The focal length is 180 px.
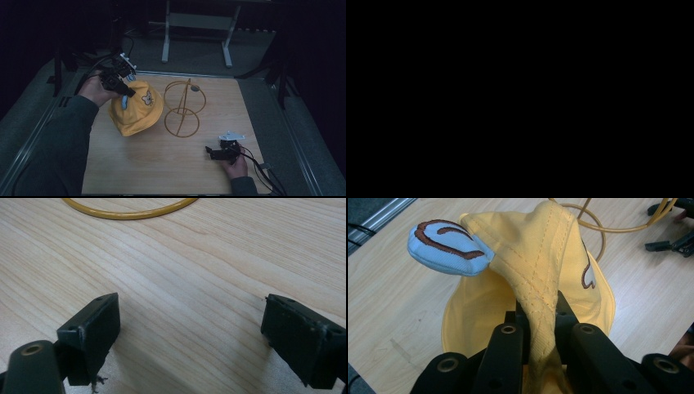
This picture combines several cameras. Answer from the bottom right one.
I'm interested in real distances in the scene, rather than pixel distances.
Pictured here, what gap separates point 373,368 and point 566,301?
401 mm

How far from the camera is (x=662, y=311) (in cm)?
35.5

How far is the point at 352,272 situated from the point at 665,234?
0.66m

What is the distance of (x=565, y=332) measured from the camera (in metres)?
0.08

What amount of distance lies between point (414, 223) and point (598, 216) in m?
0.40

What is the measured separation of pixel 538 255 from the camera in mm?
97

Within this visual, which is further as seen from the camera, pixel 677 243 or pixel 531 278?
pixel 677 243

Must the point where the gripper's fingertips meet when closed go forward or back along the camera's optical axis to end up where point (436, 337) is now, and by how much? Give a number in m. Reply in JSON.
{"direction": "forward", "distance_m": 0.224}

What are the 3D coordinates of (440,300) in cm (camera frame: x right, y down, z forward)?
(-15.9, 0.8, 35.0)

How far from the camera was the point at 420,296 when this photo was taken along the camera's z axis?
0.35m

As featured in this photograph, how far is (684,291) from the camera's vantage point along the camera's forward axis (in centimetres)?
36.2

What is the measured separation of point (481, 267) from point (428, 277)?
307 mm

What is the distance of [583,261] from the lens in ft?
0.49

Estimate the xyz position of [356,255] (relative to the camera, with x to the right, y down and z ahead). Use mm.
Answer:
(-338, -84, 362)

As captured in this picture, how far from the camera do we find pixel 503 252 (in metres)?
0.10

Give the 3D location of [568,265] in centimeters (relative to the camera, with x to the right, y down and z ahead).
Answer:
(3.8, -2.5, 14.3)

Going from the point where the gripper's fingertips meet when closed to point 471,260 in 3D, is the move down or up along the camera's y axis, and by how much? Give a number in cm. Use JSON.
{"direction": "up", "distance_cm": 2.6}

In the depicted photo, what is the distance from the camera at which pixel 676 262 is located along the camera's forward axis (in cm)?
37.2

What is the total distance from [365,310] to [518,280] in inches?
15.66

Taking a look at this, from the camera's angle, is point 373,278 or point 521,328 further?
point 373,278

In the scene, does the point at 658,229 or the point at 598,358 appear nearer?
the point at 598,358

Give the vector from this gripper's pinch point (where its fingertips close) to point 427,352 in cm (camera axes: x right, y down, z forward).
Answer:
(-18.7, 10.0, 22.0)

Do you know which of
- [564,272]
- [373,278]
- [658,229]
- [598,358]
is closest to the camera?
[598,358]

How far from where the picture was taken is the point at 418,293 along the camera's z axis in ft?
1.15

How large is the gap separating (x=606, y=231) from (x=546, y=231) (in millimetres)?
336

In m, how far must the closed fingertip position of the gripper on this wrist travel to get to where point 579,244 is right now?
0.07

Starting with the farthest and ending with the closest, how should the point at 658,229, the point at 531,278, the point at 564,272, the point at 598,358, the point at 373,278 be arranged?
the point at 658,229, the point at 373,278, the point at 564,272, the point at 531,278, the point at 598,358
